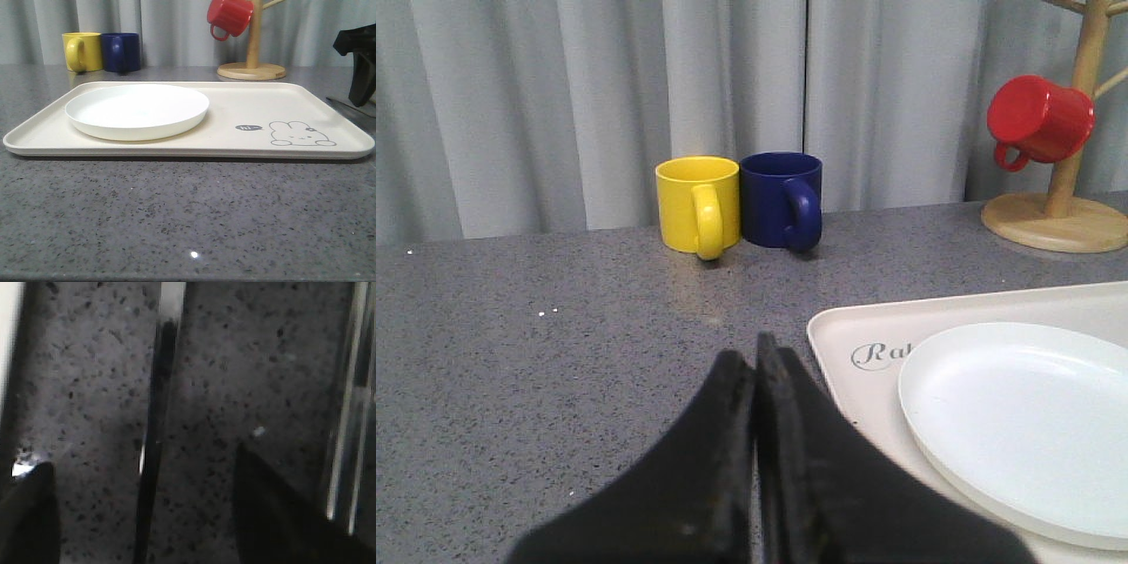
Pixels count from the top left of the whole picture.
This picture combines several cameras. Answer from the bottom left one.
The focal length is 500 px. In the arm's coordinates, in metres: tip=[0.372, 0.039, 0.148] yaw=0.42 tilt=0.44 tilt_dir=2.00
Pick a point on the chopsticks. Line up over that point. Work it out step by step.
Chopsticks: at (359, 350)
Going straight down, the gripper lands at: (148, 473)
Offset right in the image: about 0.064 m
Offset up in the image: about 0.035 m
Image right, in the arm's axes = (cos(yaw), sin(yaw)) = (cos(0.42), sin(0.42)) = (0.913, 0.408)
Image up, in the arm's axes = (-sin(yaw), cos(yaw)) = (-0.408, 0.913)
Move = offset right * image right + offset up * image up = 0.064 * (0.913, 0.408) + 0.035 * (-0.408, 0.913) = (0.044, 0.058) m
New position = tip + move = (0.372, 0.039) + (0.044, 0.058) = (0.416, 0.097) m
Distance to move = sqrt(0.044^2 + 0.058^2) = 0.073 m
Lined up before moving (within 0.02 m)? 0.073 >= 0.02, so no
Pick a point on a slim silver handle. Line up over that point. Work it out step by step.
Slim silver handle: at (165, 359)
Going straight down, the gripper lands at: (148, 473)
Offset right in the image: about 0.007 m
Offset up in the image: about 0.034 m
Image right, in the arm's axes = (cos(yaw), sin(yaw)) = (cos(0.42), sin(0.42)) = (0.913, 0.408)
Image up, in the arm's axes = (-sin(yaw), cos(yaw)) = (-0.408, 0.913)
Move = offset right * image right + offset up * image up = 0.007 * (0.913, 0.408) + 0.034 * (-0.408, 0.913) = (-0.007, 0.034) m
New position = tip + move = (0.372, 0.039) + (-0.007, 0.034) = (0.365, 0.073) m
Distance to move = sqrt((-0.007)^2 + 0.034^2) = 0.035 m
Lined up before moving (within 0.02 m)? 0.035 >= 0.02, so no
